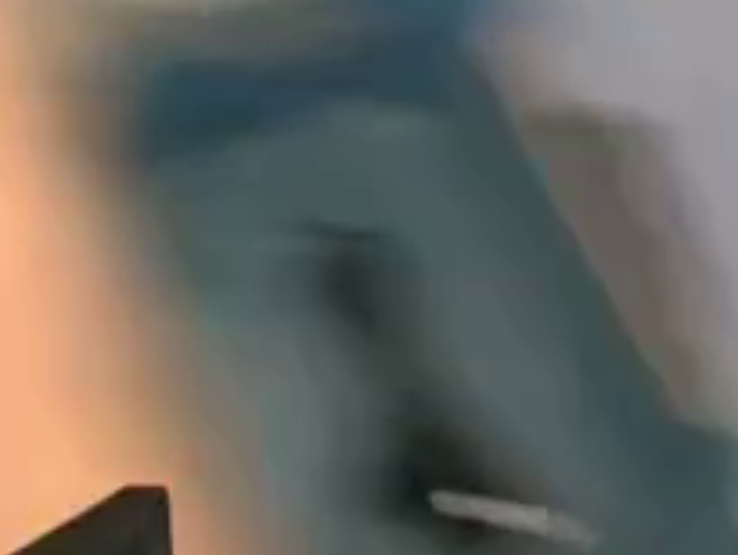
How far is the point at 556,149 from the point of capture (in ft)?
1.258

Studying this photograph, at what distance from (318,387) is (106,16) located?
13.2 cm

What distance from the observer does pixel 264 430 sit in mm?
374

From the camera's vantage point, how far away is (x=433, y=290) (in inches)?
15.62

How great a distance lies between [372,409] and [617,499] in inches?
3.37

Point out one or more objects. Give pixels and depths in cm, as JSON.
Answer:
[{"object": "blue-grey bin", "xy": [394, 434], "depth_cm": 37.9}]

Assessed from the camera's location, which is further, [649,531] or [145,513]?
[649,531]

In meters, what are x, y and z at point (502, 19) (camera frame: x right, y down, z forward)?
(0.042, -0.081, 0.373)

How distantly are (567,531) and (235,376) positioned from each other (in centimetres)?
11.9

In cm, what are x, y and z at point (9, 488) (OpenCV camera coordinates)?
(-10.9, 6.4, 35.2)

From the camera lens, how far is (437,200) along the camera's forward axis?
1.332 ft

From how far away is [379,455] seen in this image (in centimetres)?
37.7

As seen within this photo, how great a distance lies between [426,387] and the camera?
0.386 meters

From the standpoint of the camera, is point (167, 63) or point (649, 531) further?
point (649, 531)

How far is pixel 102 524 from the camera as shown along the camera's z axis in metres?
0.094

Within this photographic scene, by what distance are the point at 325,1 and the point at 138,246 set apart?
0.334 feet

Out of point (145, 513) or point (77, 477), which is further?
point (77, 477)

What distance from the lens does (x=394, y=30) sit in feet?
1.217
